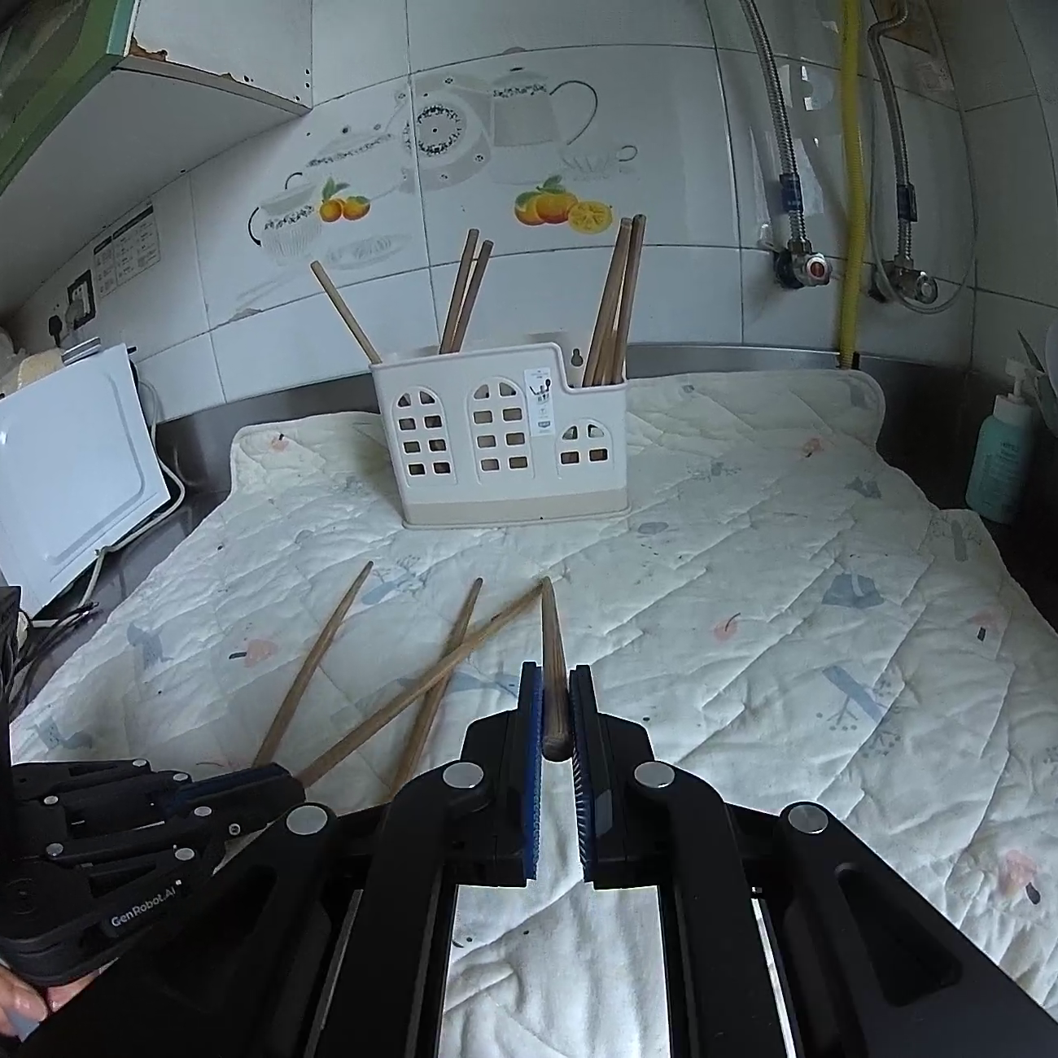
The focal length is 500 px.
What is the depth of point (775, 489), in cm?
41.6
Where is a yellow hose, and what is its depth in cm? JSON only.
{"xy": [850, 299], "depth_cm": 41.6}
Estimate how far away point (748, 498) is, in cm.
40.6
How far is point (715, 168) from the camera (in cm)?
38.0
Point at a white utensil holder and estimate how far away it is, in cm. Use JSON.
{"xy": [493, 439], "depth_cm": 36.9}
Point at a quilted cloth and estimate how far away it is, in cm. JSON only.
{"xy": [805, 630], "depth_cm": 25.9}
